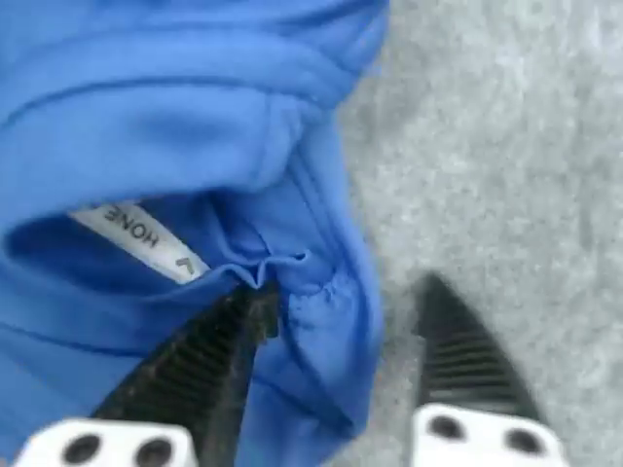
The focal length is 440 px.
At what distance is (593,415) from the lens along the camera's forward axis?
0.137 m

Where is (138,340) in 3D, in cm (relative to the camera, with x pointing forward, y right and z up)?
(12.3, -4.6, -3.1)

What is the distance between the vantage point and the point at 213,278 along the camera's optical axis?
0.115 metres

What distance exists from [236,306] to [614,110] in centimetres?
10.2

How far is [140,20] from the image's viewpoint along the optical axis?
0.296 feet

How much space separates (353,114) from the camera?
0.337ft

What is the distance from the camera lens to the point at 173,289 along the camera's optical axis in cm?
11.7

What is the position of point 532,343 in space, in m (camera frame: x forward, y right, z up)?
(0.127, 0.065, -0.033)

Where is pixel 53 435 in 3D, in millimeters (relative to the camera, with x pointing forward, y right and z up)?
(73, -42, -34)

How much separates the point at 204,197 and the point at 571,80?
0.089 meters

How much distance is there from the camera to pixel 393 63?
9.9cm

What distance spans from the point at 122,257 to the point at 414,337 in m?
0.082

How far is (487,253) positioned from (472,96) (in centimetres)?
4.1

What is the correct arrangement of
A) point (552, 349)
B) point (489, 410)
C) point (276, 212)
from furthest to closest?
point (552, 349) → point (276, 212) → point (489, 410)

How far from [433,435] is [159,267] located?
2.98 inches

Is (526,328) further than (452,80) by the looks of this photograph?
Yes

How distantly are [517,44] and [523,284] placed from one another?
6.1 cm

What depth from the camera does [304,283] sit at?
0.378 ft

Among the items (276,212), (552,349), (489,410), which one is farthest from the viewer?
(552,349)

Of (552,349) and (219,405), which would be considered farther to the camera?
(552,349)

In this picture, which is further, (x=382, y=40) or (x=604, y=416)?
(x=604, y=416)

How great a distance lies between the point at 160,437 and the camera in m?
0.073

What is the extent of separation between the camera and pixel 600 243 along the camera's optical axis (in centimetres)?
11.5
